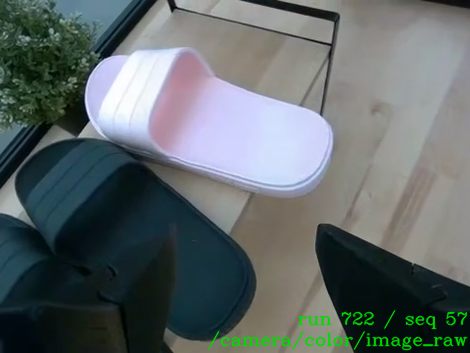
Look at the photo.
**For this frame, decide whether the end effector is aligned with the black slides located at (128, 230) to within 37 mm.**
no

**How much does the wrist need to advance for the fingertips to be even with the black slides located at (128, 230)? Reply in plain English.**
88 mm or so.

